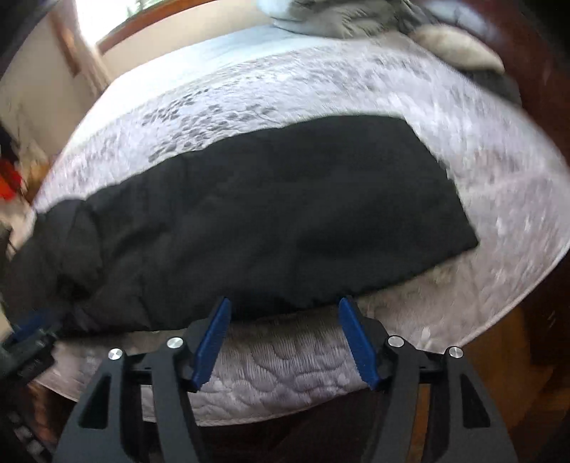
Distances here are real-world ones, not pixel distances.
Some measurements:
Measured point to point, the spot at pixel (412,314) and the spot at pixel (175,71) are 1056 mm apart.
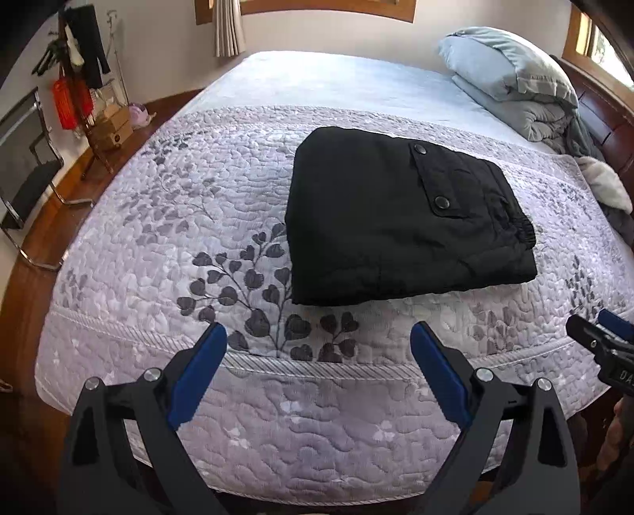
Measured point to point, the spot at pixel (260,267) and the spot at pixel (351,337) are 122 mm apart.
